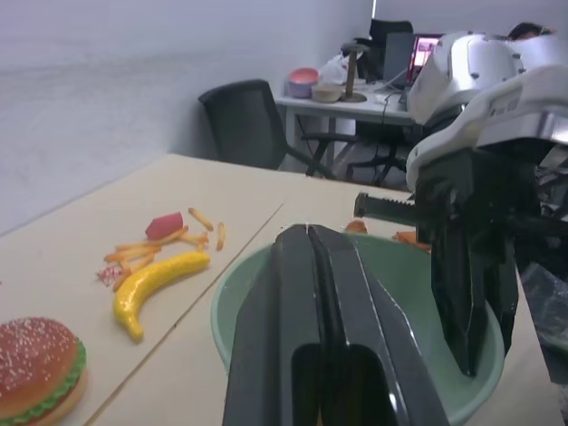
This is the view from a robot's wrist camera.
The photo places the point at (181, 289) at a depth of 45 centimeters.
The distance from the camera to the point at (452, 86) is 21 centimeters.
The point at (485, 385) appears at a camera distance of 12 centimeters.
The distance between the lens and the point at (96, 377) is 33 centimeters.
From where the picture was taken, the point at (512, 74) is about 20 centimeters away.
